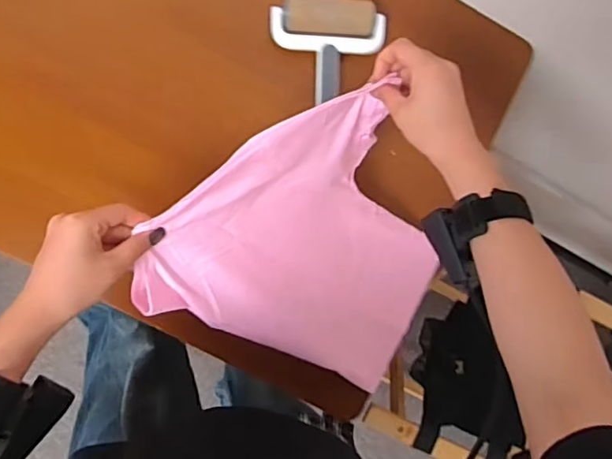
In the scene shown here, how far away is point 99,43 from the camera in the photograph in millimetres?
673

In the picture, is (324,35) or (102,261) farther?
(324,35)

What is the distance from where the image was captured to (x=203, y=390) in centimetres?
138.1

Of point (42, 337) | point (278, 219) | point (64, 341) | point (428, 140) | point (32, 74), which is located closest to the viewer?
point (42, 337)

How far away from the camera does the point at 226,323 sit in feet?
1.809

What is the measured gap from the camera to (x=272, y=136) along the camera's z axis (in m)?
0.506

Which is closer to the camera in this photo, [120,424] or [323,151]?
[323,151]

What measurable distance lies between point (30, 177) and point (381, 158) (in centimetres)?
43.5

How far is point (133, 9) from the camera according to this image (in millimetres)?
685

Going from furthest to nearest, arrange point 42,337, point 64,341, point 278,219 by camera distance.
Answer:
1. point 64,341
2. point 278,219
3. point 42,337

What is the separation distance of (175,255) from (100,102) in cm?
28.6

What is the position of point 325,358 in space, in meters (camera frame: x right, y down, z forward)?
(0.021, 0.143, 0.621)

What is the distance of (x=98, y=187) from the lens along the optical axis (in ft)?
2.306

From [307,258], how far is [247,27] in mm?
326

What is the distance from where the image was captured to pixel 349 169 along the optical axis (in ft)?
2.067

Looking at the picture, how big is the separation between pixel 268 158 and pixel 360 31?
0.276 m

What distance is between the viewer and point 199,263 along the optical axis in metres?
0.524

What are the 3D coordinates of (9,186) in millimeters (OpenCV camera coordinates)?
(-352, -51, 663)

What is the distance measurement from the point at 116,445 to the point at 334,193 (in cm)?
34.8

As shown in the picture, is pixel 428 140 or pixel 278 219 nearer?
pixel 428 140

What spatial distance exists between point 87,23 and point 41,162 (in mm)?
174

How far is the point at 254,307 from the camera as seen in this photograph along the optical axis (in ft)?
1.847

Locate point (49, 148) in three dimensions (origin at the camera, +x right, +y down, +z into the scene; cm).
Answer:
(-31.0, -9.8, 67.4)
